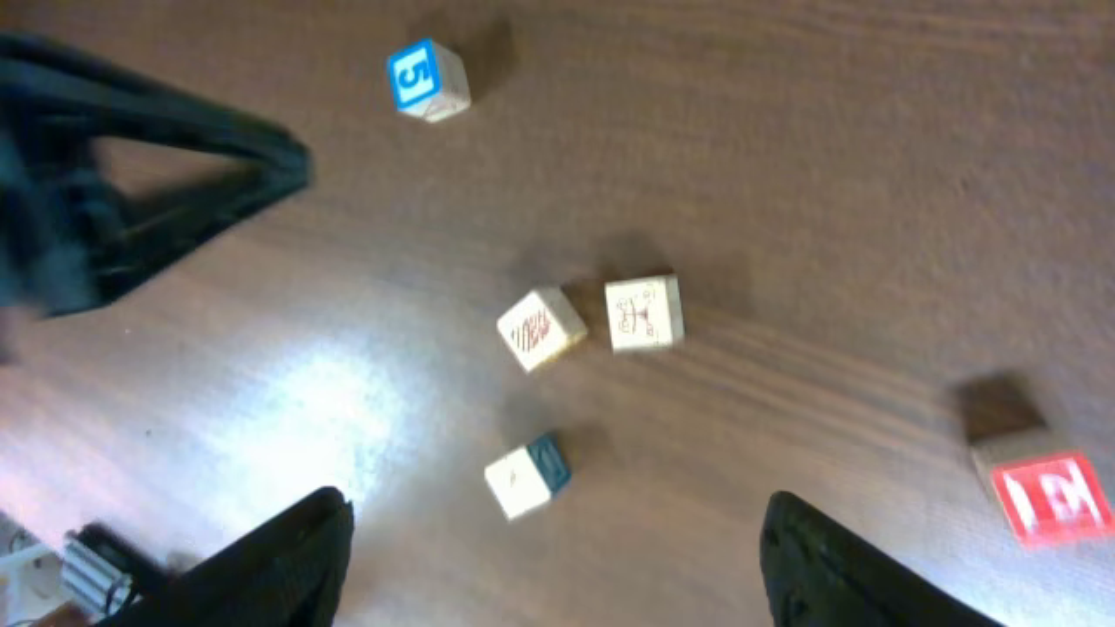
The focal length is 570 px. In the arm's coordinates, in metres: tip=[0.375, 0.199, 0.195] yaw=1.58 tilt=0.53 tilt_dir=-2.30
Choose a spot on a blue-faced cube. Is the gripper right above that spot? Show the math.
Blue-faced cube: at (424, 68)
Spot straight below the gripper: (716, 352)
Offset right in the picture ≈ -0.151 m
Offset up in the picture ≈ 0.146 m
Picture right, in the arm's axes = (cos(yaw), sin(yaw)) = (cos(1.58), sin(1.58)) = (-0.009, 1.000)
Picture up, in the arm's axes = (-sin(yaw), cos(yaw)) = (-1.000, -0.009)
Move = offset right * picture right + offset up * picture up = -0.151 * (-0.009, 1.000) + 0.146 * (-1.000, -0.009) = (-0.145, -0.152) m
Target = tip + move = (0.375, 0.199) + (-0.145, -0.152) = (0.230, 0.047) m
Distance to move = sqrt((-0.145)^2 + (-0.152)^2) = 0.210 m
Lined up (within 0.02 m)? 0.210 >= 0.02, so no
